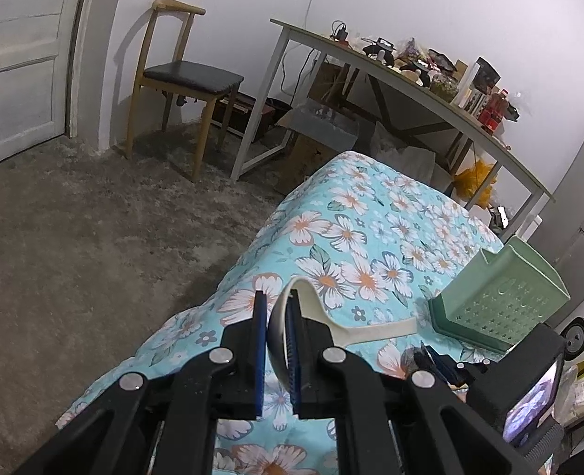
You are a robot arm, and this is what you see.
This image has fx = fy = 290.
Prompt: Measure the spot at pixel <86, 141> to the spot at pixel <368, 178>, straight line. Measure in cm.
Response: roughly 124.9 cm

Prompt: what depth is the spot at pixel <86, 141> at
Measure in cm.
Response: roughly 102.6 cm

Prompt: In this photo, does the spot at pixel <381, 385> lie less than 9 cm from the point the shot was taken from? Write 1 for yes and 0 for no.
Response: 1

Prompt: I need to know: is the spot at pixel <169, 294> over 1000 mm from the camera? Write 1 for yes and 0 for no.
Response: 0

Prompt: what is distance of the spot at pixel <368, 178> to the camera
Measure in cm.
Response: roughly 55.1 cm

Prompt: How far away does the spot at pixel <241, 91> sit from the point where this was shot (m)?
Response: roughly 1.751 m

